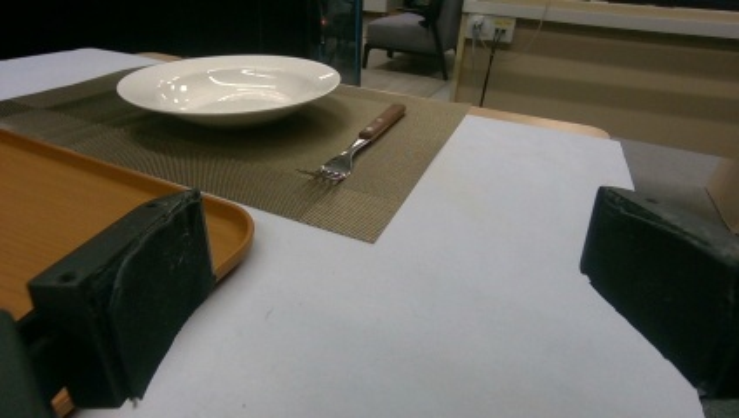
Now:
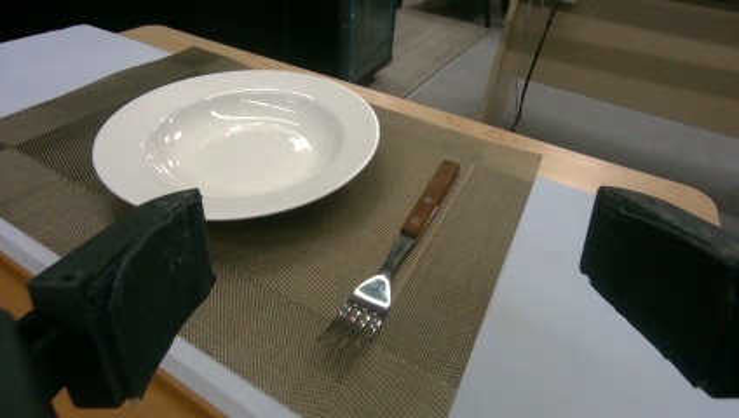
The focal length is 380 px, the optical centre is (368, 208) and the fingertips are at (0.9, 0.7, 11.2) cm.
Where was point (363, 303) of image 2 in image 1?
[331, 168]
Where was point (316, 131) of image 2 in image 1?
[293, 89]
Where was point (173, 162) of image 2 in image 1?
[182, 100]
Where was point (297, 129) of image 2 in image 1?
[279, 90]
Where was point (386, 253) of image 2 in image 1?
[348, 145]
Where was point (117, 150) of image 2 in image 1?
[136, 89]
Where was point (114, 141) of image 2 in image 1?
[131, 86]
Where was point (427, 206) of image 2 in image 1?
[380, 123]
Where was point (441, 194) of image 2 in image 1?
[391, 120]
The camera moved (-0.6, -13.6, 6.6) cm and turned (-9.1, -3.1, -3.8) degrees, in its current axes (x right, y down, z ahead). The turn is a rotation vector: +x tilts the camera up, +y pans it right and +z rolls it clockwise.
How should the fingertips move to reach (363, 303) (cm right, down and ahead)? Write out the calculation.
Same point in image 1: (331, 168)
Lens distortion: small
With the camera's turn undone = (331, 168) rotated by (9.1, 3.1, 3.8) degrees = (356, 104)
Disparity in y = 104 - 303 = -199 px
Pixels from centre = 104 - 208 = -104 px
Depth = (focal length * move down - pixels from centre * move ahead) / disparity = (380 * (-13.6) - (-104) * 6.6) / (-199) = (-5168 - (-686.4)) / (-199) = -4481.6 / (-199) = 22.5 cm
Right of the camera = (x - centre x) * depth / focal length = (363 - 368) * 22.5 / 380 = -0.3 cm
Down from the camera = (y - centre y) * depth / focal length = (303 - 208) * 22.5 / 380 = 5.6 cm
Offset = (right, down, depth) - fingertips = (-0.3, 5.6, 22.5) - (0.9, 0.7, 11.2) = (-1.2, 4.9, 11.3) cm
Between the fingers? no
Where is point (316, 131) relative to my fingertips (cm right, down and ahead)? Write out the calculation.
Same point in image 1: (293, 89)
Lens distortion: small
With the camera's turn undone = (293, 89) rotated by (9.1, 3.1, 3.8) degrees = (320, 16)
Disparity in y = 16 - 131 = -115 px
Pixels from centre = 16 - 208 = -192 px
Depth = (focal length * move down - pixels from centre * move ahead) / disparity = (380 * (-13.6) - (-192) * 6.6) / (-115) = (-5168 - (-1267.2)) / (-115) = -3900.8 / (-115) = 33.9 cm
Right of the camera = (x - centre x) * depth / focal length = (316 - 368) * 33.9 / 380 = -4.6 cm
Down from the camera = (y - centre y) * depth / focal length = (131 - 208) * 33.9 / 380 = -6.9 cm
Offset = (right, down, depth) - fingertips = (-4.6, -6.9, 33.9) - (0.9, 0.7, 11.2) = (-5.5, -7.6, 22.7) cm
Between the fingers? no
